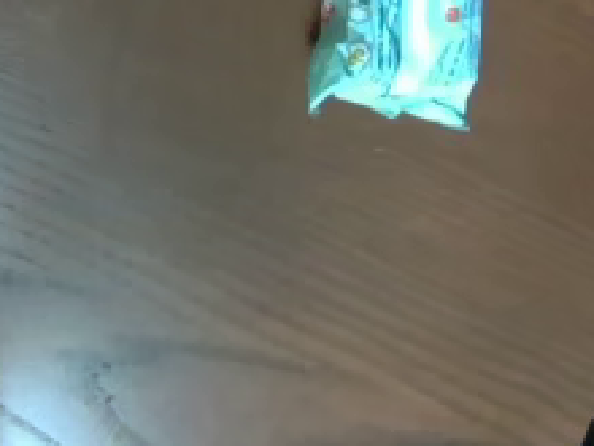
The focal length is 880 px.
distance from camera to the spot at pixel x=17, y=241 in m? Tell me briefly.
Depth: 0.343 m.
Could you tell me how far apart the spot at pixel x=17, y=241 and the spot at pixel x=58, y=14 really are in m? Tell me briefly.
Estimated: 0.093 m.
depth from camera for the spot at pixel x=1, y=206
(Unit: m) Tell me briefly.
Somewhere near 0.337 m.
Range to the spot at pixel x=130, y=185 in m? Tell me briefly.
About 0.348 m from the camera.
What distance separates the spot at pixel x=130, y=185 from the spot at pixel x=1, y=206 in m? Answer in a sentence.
The distance is about 0.053 m.
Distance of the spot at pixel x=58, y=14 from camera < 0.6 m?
Yes
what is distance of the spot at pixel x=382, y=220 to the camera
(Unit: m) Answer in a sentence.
The depth is 0.379 m.
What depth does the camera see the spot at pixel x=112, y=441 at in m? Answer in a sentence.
It's roughly 0.379 m from the lens.
